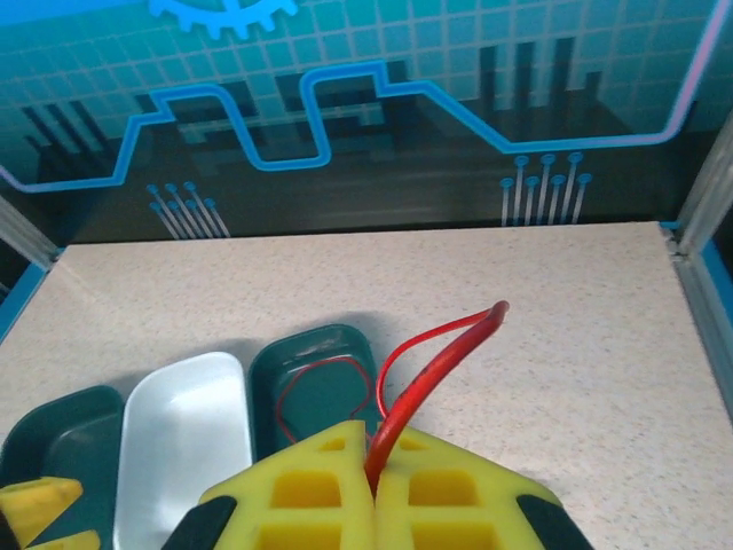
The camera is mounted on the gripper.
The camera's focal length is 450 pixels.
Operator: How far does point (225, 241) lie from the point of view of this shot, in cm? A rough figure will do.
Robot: It's about 84 cm away.
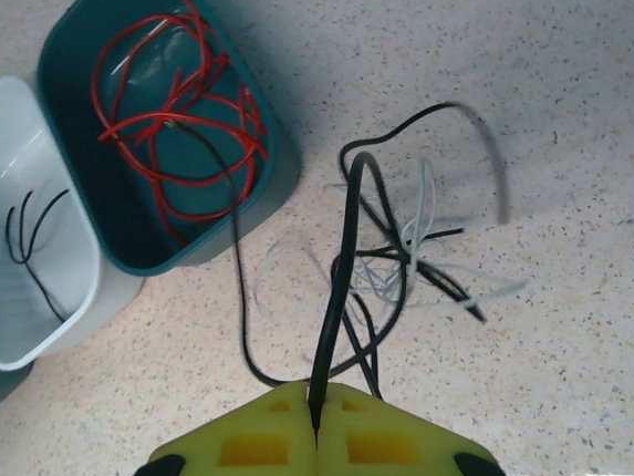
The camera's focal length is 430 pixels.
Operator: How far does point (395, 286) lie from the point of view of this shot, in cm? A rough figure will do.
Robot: It's about 30 cm away.
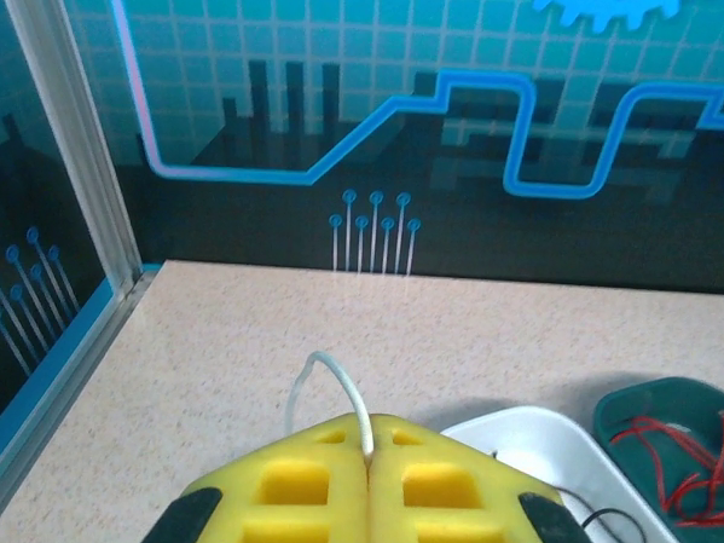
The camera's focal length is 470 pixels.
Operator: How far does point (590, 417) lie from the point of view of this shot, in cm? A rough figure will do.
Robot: It's about 52 cm away.
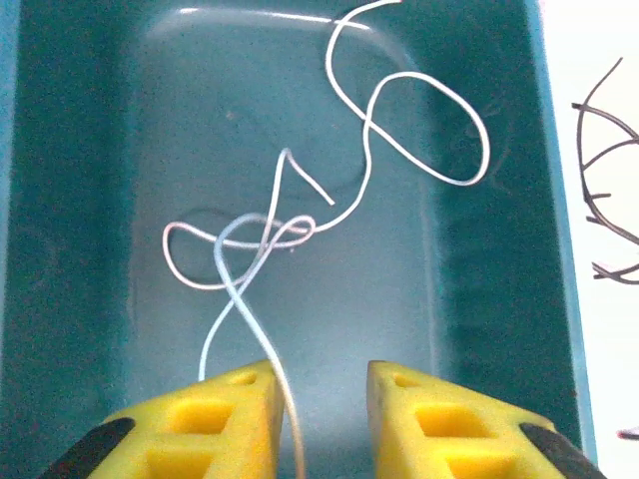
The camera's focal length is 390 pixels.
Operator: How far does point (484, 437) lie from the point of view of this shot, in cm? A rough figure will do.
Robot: It's about 6 cm away.
